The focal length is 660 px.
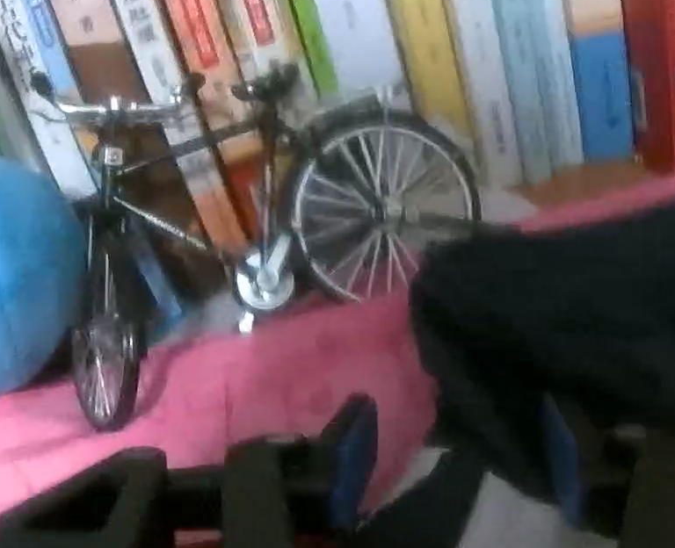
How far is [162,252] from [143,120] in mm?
45

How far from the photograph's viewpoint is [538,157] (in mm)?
256

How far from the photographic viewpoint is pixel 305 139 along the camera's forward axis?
0.707ft

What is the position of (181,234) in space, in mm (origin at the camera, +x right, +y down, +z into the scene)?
(-53, -13, 218)

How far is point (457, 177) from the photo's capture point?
0.22 meters

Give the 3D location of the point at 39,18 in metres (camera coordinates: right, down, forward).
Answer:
(-0.104, -0.083, 0.194)

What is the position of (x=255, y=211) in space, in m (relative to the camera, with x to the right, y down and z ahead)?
(-0.029, -0.022, 0.232)

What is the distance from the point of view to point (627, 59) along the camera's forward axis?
23.0 centimetres

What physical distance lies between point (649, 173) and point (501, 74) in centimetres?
7.3

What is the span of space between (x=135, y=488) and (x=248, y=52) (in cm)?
16.8

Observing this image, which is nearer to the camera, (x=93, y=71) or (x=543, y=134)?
(x=93, y=71)

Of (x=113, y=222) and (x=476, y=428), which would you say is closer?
(x=476, y=428)

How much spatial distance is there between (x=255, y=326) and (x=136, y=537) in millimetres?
141

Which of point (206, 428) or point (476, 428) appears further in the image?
point (206, 428)

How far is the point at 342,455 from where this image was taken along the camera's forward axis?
0.332 ft

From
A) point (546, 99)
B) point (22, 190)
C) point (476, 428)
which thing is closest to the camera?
point (476, 428)

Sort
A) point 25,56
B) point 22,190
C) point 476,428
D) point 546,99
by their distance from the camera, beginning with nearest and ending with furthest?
point 476,428
point 22,190
point 25,56
point 546,99

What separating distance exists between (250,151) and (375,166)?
44 mm

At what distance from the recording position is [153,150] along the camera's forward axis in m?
0.22

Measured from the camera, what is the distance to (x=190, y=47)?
0.694 feet

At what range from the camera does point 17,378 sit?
0.18 metres

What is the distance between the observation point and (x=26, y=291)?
0.17 m

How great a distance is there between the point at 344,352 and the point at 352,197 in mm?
52
